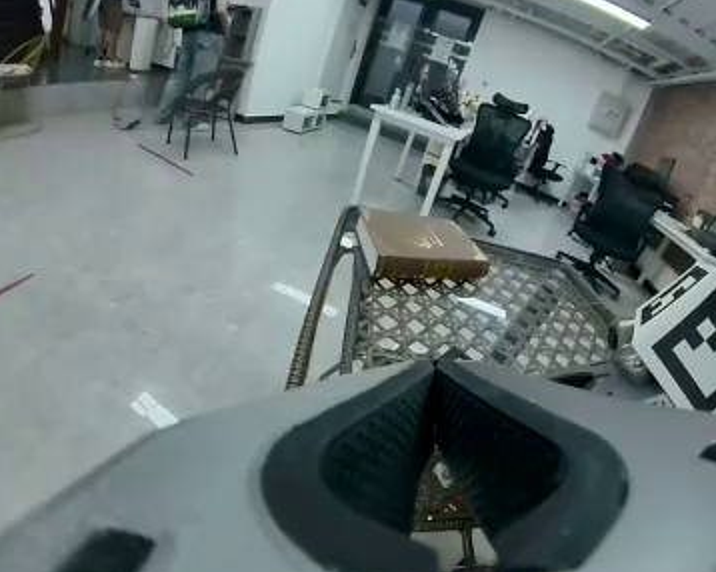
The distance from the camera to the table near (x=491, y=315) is 48 cm.
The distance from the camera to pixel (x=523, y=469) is 7 cm.
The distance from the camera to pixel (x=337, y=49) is 370 cm.
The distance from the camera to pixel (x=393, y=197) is 255 cm.
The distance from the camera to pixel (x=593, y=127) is 332 cm.
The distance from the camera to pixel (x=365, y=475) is 8 cm.
